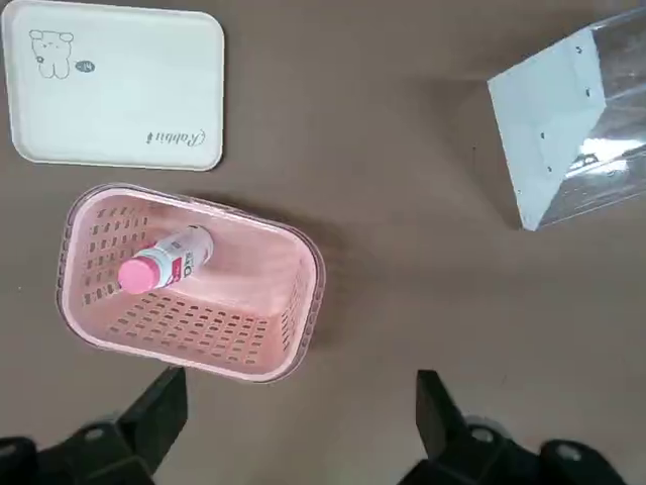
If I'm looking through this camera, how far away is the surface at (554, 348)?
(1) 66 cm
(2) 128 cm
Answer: (1) 66 cm
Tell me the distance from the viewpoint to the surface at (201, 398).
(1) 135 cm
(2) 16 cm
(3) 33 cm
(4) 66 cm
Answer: (4) 66 cm
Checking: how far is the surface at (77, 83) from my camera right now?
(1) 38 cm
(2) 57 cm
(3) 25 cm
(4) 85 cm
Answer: (2) 57 cm
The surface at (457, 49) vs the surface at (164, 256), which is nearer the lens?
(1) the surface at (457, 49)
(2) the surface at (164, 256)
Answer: (2) the surface at (164, 256)
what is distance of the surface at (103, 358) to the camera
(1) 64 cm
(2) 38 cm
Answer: (1) 64 cm
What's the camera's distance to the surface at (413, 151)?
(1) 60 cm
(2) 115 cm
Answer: (1) 60 cm
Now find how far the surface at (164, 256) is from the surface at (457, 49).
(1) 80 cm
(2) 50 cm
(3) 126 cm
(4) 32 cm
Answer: (2) 50 cm
